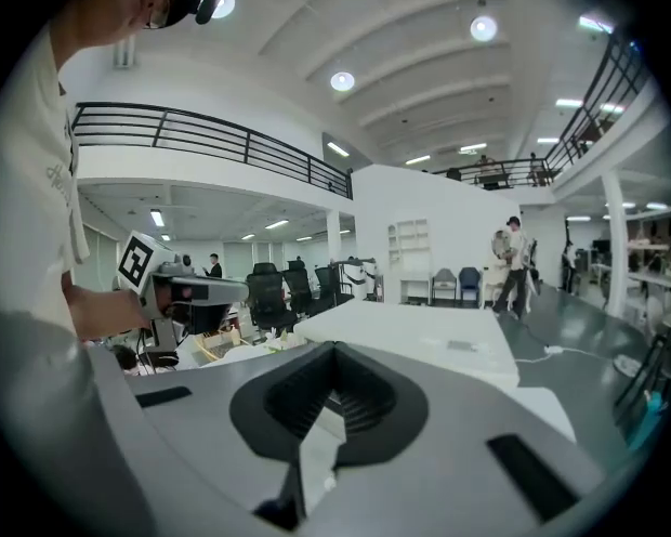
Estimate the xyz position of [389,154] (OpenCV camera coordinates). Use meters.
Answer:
(2.544, -5.379, 6.575)

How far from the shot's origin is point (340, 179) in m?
4.469

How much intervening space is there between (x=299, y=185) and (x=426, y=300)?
3642mm

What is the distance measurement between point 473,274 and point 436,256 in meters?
0.854

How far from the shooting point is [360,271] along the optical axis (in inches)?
129.81

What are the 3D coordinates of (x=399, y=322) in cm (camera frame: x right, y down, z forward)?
(13.7, 11.4, 32.8)

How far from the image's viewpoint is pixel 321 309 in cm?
256.7

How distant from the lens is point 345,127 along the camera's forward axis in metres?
4.412

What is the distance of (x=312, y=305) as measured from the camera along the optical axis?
256.0 cm

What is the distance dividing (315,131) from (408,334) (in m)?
5.147

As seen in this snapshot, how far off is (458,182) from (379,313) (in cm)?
398.2

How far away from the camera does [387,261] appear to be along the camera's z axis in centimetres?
388.6

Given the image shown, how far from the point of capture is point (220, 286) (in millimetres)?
176

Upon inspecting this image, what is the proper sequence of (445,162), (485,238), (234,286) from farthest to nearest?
(445,162), (485,238), (234,286)

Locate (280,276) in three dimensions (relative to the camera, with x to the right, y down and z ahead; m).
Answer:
(-0.812, 0.122, 2.360)

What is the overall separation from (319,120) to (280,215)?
3015 mm

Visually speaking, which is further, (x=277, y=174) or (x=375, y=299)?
(x=375, y=299)

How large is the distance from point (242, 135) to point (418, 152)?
724.9cm

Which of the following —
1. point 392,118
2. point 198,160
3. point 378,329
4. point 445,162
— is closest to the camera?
point 378,329

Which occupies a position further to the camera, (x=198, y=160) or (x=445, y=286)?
(x=445, y=286)

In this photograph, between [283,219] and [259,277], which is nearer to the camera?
[259,277]

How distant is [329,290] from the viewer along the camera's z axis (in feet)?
9.195

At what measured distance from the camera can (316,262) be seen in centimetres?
749.5
